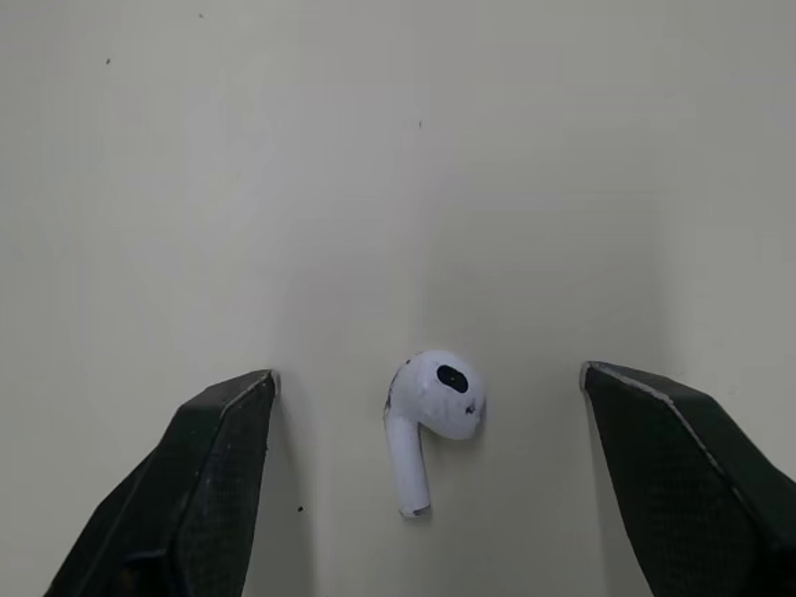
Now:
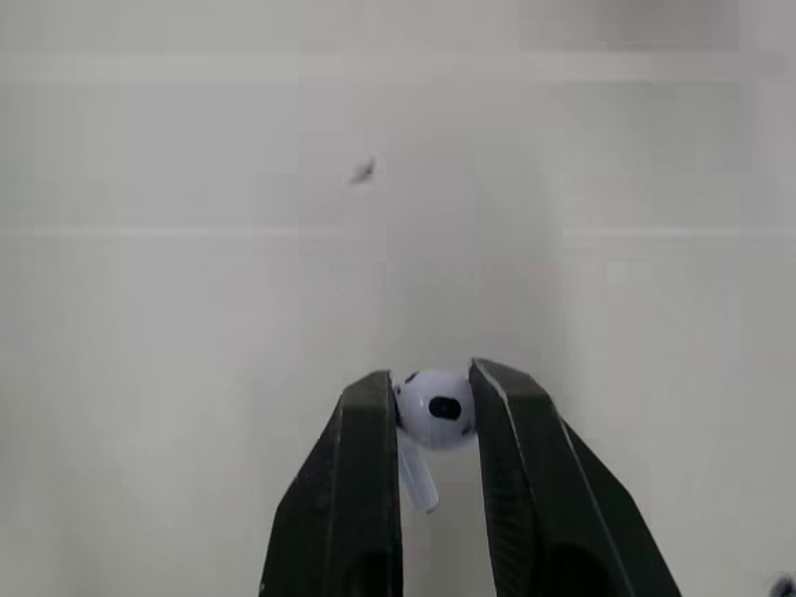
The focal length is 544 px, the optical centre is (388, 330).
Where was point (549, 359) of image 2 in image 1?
[699, 302]
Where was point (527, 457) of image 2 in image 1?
on the gripper
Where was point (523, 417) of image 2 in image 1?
on the gripper
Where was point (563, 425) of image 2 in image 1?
on the gripper
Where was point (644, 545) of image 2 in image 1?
on the gripper
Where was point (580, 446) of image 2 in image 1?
on the gripper
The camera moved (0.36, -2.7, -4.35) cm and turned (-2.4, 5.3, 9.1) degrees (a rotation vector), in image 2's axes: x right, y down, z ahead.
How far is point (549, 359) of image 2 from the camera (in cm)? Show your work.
Same point in image 1: (699, 302)
Lens distortion: small
Corrected for the turn = (699, 302) rotated by (2.4, -5.3, -9.1) degrees = (627, 238)
Disparity in y = 238 − 359 = -121 px
Pixels from centre = 238 − 330 = -92 px
Depth = (focal length × move down − pixels from centre × move ahead) ÷ disparity = (544 × (-2.7) − (-92) × (-4.35)) ÷ (-121) = (-1468.8 − 400.2) ÷ (-121) = -1869 ÷ (-121) = 15.4 cm
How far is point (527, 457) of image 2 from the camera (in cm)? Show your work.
Same point in image 1: it moves with the camera, so can't triangulate
Estimated depth ≈ 6.8 cm
